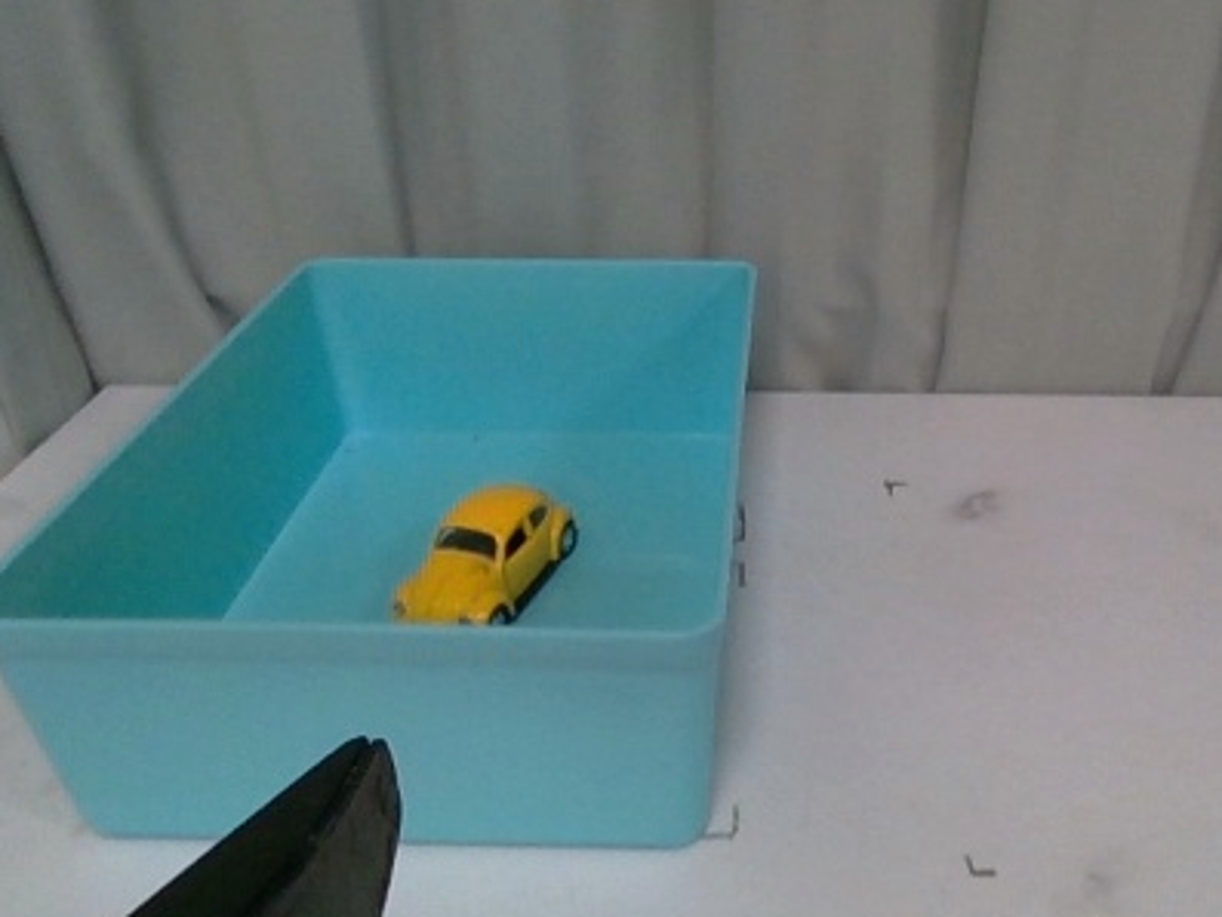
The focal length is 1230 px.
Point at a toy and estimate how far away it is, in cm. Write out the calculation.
Location: (506, 540)
Opposite edges: (438, 533), (534, 595)
Size in pixels = √((534 - 438)² + (595 - 533)²) = 114 px
Actual size ≈ 4.9 cm
Distance = focal length · actual size / size in pixels = 1230 · 4.9 / 114 = 52.9 cm
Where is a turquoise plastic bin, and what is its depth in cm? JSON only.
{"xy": [315, 426], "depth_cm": 63.2}
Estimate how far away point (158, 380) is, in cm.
68.6
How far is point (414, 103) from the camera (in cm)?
60.9
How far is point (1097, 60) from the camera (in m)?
0.583
